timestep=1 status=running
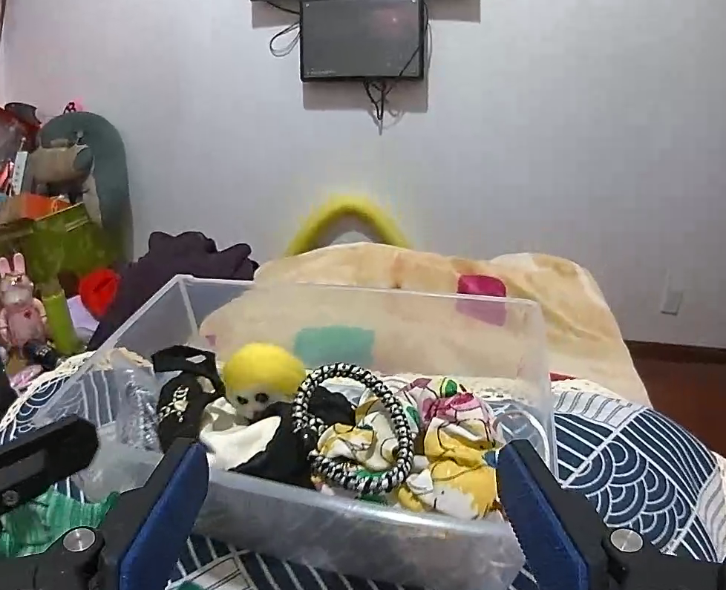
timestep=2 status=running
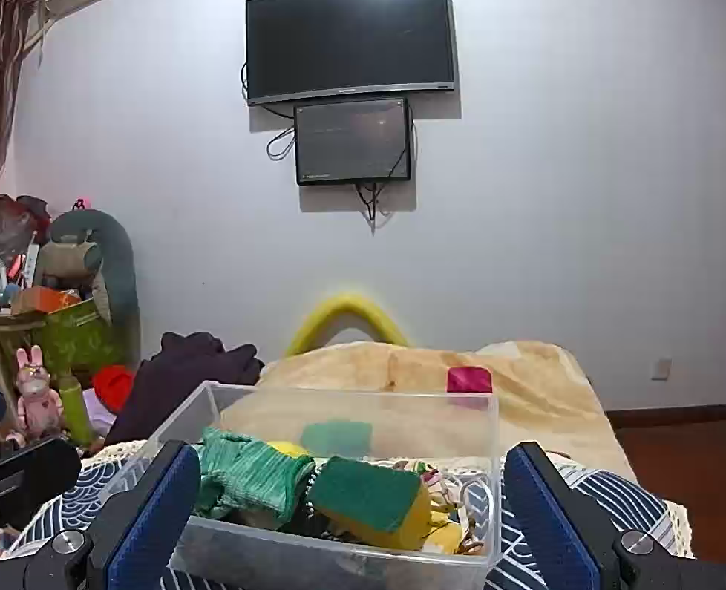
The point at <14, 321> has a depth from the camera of 137.4 cm.
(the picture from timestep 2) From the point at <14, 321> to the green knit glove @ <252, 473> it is 167.9 cm.
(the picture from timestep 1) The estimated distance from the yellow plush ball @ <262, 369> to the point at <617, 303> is 170.2 cm.
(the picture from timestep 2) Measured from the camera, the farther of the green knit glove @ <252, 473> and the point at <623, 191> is the point at <623, 191>.
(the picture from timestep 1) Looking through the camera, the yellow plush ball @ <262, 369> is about 24.6 cm away.
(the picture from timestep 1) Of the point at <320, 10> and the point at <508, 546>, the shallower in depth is the point at <508, 546>.
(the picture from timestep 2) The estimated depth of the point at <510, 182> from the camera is 153.0 cm.
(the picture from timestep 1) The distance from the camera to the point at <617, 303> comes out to 159.0 cm.
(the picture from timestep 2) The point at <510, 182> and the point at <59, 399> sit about 156.9 cm from each other.
